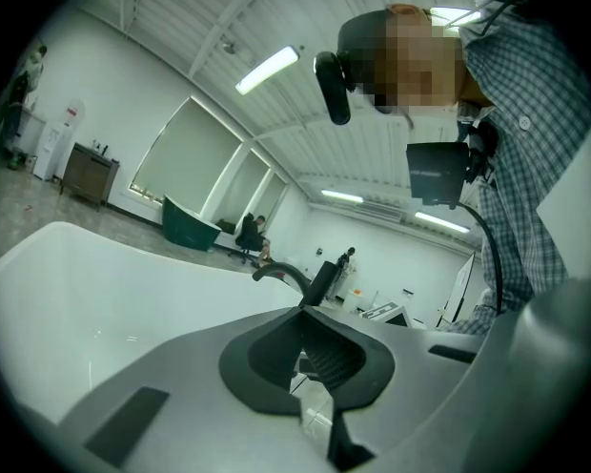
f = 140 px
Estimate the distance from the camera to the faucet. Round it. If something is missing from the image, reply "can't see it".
0.4 meters
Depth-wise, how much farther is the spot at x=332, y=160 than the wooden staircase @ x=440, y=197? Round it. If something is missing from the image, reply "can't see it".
can't see it
